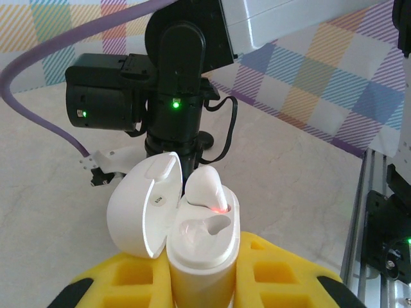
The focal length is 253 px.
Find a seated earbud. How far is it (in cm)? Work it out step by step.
Position in the image: (207, 187)
Edges: (203, 206), (214, 168)
Size in pixels = sqrt((214 - 203)^2 + (206 - 168)^2) = 40 px
Physical size: about 1.4 cm
Depth = focal length * physical size / size in pixels = 253 * 1.4 / 40 = 8.9 cm
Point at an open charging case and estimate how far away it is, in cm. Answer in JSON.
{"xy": [204, 253], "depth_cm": 6.6}
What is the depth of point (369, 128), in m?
0.679
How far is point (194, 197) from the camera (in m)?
0.088
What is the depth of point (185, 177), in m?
0.287
